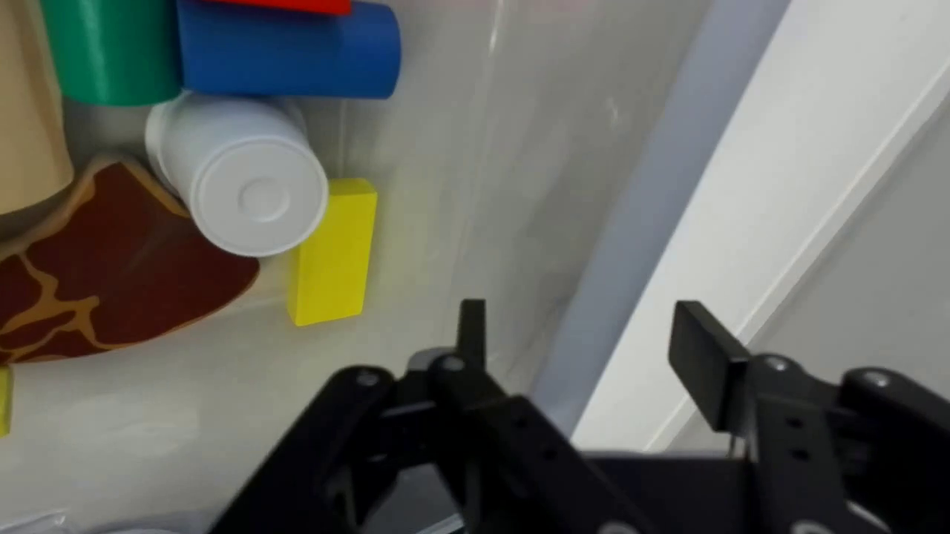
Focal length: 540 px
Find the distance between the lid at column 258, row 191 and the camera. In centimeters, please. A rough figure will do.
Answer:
15 cm
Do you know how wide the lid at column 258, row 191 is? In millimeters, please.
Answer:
36 mm
